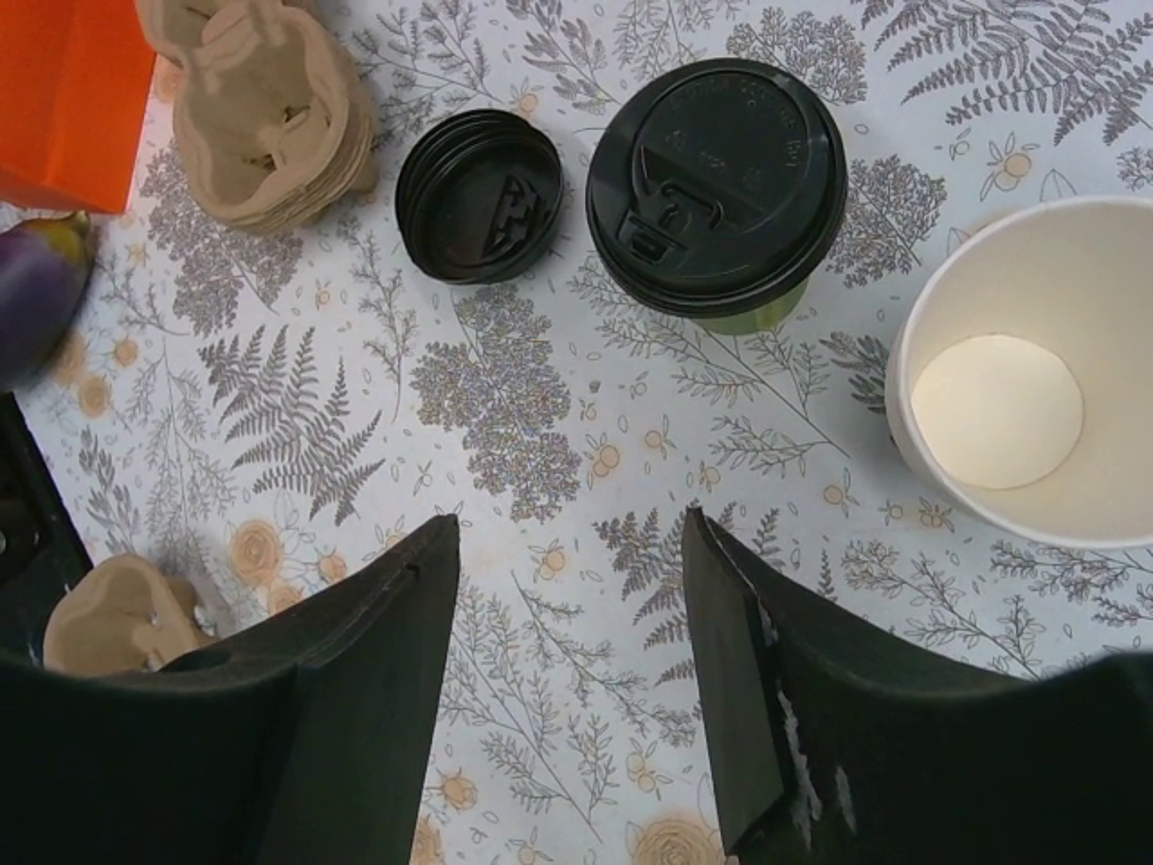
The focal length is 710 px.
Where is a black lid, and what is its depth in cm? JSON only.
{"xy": [717, 179], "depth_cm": 23.4}
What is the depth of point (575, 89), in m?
0.383
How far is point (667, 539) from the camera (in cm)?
34.7
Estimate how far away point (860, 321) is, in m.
0.327
